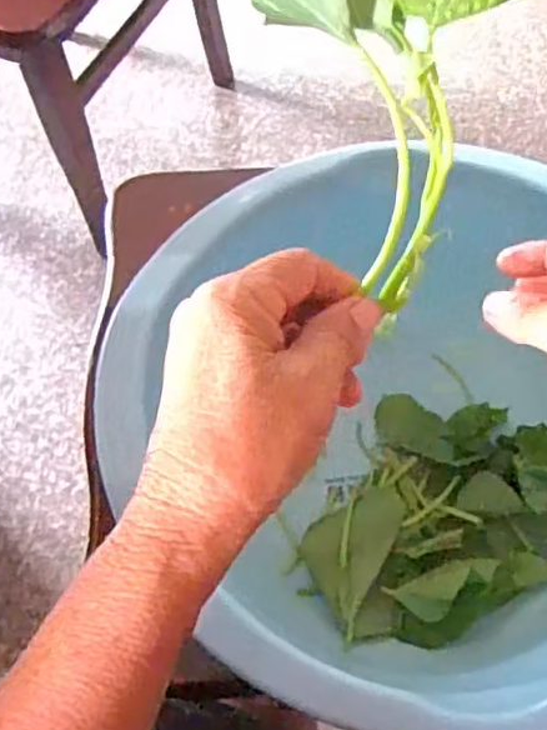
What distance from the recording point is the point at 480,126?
4.106ft

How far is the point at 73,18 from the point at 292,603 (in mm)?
669

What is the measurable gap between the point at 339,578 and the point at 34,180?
0.978 metres

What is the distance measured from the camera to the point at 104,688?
0.738 feet

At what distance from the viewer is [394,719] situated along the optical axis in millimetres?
369

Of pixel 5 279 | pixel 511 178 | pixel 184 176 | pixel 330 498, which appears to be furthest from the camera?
pixel 5 279

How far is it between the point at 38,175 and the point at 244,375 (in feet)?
3.715

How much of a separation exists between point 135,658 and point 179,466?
0.055 metres

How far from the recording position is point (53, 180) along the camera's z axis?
1248mm

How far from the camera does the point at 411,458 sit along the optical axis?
1.797 ft

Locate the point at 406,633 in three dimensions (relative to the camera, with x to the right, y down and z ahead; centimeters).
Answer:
(8.4, 16.8, 48.6)

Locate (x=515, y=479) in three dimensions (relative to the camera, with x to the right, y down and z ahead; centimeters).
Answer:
(16.5, 7.7, 51.1)

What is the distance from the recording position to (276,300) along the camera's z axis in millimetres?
262

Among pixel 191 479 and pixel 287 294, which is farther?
pixel 287 294

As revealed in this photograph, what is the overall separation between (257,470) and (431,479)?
1.065 ft

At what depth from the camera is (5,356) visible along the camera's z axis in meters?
1.110

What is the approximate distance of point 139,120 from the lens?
1303mm

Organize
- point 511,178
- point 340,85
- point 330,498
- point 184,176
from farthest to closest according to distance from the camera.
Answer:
point 340,85 > point 184,176 > point 330,498 > point 511,178

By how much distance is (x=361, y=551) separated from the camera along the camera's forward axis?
1.683 ft

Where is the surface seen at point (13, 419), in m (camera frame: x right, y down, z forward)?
(-0.357, 0.073, 1.070)

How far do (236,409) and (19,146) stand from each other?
118.2 centimetres

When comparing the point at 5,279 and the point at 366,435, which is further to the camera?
the point at 5,279
